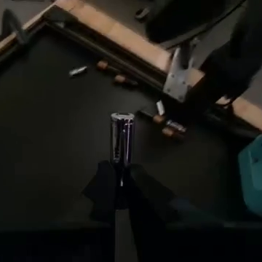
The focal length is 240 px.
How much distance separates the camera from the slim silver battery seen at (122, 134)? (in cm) ~9.8 cm.
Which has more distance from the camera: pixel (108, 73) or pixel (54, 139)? Pixel (108, 73).
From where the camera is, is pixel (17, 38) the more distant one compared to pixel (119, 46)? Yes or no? No.
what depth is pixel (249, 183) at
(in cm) ~46.0 cm.
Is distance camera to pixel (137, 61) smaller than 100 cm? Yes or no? Yes.
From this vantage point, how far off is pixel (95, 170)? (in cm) ~36.2 cm.
